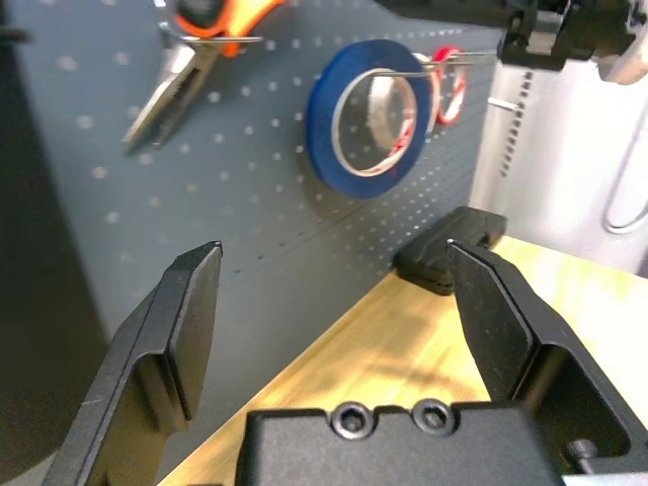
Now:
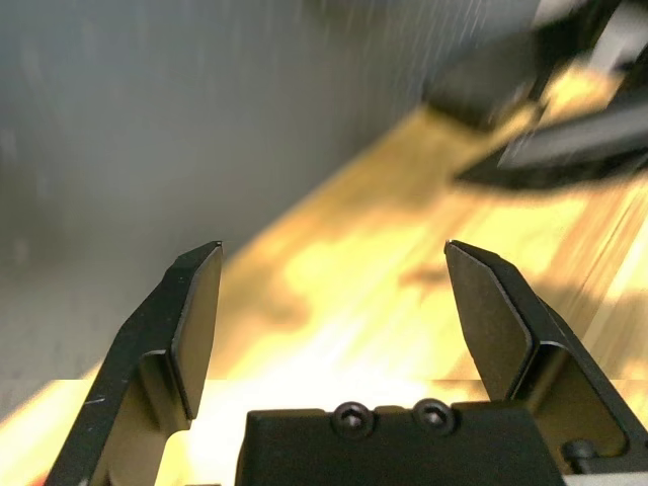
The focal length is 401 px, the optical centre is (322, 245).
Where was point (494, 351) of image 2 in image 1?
on the gripper
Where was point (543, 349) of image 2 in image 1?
on the gripper
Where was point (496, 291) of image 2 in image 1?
on the gripper
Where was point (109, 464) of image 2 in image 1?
on the gripper
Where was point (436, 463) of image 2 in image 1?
on the gripper
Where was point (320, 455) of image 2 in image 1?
on the gripper
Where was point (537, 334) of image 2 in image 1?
on the gripper
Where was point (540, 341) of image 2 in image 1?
on the gripper
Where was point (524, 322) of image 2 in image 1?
on the gripper
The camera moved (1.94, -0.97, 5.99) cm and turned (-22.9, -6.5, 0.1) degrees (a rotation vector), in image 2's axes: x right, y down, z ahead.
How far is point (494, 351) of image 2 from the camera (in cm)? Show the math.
In image 1: it moves with the camera, so can't triangulate
Estimated depth: about 10.0 cm
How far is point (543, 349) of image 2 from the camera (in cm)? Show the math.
In image 1: it moves with the camera, so can't triangulate
Estimated depth: about 8.2 cm
